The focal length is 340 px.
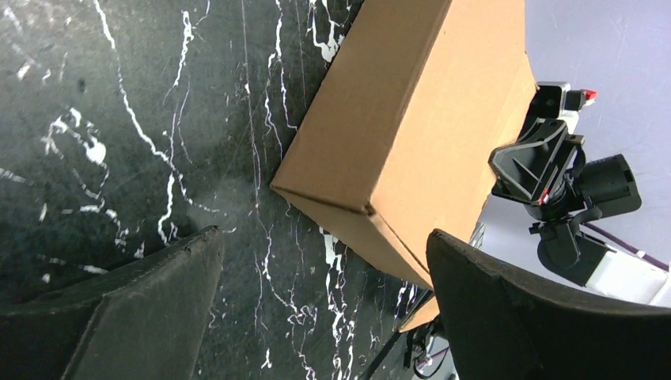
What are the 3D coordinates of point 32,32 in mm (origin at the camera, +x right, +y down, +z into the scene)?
(-82, -44, 93)

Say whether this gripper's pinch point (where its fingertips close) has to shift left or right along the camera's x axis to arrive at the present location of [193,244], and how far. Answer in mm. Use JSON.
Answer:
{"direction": "left", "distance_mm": 45}

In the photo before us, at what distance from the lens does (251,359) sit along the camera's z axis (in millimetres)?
203

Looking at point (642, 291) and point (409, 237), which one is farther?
point (642, 291)

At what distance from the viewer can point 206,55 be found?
13.7cm

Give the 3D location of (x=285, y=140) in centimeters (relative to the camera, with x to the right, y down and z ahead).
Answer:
(-2.4, -2.9, 18.6)

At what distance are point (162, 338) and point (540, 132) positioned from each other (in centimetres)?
42.1

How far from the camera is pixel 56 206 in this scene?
0.11 m

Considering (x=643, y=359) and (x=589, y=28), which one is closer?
(x=643, y=359)

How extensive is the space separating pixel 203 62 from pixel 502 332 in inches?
5.43

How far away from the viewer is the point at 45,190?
10.3 centimetres

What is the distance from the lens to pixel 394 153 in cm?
15.5

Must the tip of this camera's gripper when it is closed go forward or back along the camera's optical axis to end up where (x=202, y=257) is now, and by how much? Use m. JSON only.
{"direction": "back", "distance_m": 0.026}

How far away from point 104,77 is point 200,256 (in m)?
0.07

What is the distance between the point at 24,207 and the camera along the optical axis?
10.0cm

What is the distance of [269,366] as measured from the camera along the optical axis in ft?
0.72

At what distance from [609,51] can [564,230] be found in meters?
0.34

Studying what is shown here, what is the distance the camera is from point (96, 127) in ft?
0.36

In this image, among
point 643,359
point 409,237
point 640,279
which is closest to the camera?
point 643,359

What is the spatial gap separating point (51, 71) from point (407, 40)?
0.15 meters

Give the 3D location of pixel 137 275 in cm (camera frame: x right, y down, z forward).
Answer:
(-5.1, 2.2, 9.0)

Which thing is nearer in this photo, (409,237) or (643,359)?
(643,359)

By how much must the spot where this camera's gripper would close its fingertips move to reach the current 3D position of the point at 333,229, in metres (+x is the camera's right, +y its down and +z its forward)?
(0.005, 0.005, 0.066)

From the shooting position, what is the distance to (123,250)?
0.416ft

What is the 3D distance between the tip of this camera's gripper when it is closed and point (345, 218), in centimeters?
2.3

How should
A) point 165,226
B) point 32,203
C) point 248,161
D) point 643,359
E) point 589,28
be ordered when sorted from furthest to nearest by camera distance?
point 589,28 → point 248,161 → point 165,226 → point 32,203 → point 643,359

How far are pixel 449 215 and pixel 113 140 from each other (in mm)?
220
